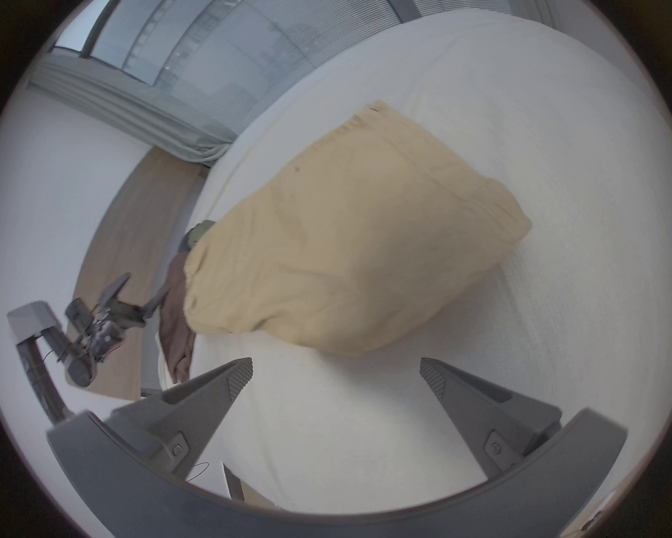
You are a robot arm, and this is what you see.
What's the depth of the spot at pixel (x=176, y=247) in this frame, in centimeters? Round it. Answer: 80
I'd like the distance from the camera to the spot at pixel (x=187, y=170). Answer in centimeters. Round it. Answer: 92
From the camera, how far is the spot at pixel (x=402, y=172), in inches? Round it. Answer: 6
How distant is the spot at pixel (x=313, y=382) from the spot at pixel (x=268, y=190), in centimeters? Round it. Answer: 27
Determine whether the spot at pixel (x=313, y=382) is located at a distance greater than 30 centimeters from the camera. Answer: no
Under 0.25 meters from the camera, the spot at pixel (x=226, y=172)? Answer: no
